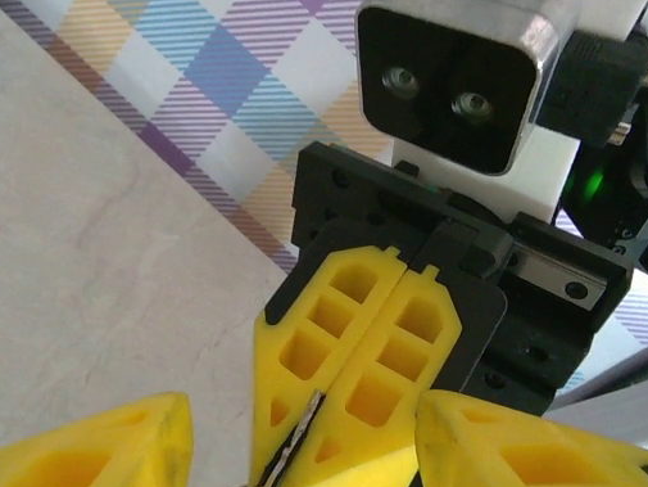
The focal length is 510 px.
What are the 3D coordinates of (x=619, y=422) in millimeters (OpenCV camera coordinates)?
(222, 134, 391)

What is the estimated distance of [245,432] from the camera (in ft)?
1.540

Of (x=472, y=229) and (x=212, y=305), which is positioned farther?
(x=212, y=305)

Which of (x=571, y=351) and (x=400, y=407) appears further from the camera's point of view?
(x=571, y=351)

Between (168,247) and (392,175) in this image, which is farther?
(168,247)

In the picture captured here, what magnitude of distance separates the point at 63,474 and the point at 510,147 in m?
0.107

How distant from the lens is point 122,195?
54.9 cm

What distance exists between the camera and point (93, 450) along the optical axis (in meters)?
0.069

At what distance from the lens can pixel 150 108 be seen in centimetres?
69.6

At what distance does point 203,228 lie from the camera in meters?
0.616

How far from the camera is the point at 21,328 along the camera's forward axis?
1.240 ft

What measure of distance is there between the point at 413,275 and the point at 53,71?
62.6cm

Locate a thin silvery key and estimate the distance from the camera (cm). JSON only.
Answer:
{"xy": [279, 467], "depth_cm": 11.0}

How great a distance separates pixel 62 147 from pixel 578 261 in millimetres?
533

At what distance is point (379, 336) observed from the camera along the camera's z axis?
0.409 ft

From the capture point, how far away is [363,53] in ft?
0.391

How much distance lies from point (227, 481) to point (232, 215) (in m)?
0.402

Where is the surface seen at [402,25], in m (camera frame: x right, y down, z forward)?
(0.017, -0.047, 0.107)
